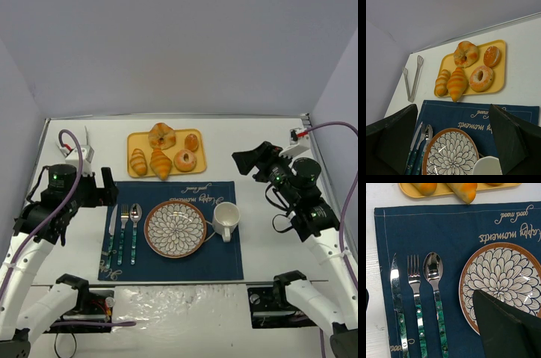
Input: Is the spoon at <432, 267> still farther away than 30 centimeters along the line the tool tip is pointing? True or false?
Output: False.
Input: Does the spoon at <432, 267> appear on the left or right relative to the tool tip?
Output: Right.
